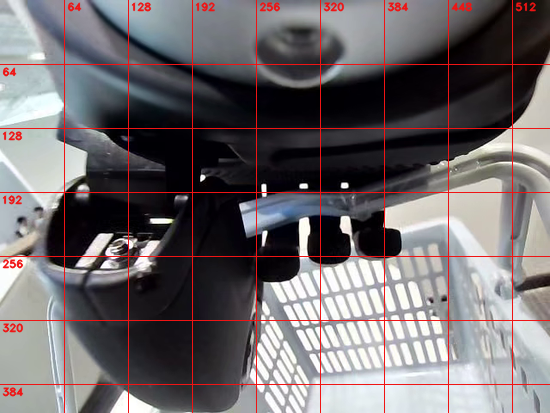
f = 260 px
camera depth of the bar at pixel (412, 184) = 9.1cm
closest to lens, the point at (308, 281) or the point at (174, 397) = the point at (174, 397)
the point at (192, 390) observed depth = 7.3cm
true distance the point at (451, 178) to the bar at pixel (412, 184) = 1.2cm
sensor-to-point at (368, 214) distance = 9.8cm
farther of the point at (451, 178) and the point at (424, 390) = the point at (424, 390)
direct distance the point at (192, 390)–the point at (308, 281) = 26.4cm
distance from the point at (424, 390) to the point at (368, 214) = 33.3cm
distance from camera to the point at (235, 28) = 4.0cm
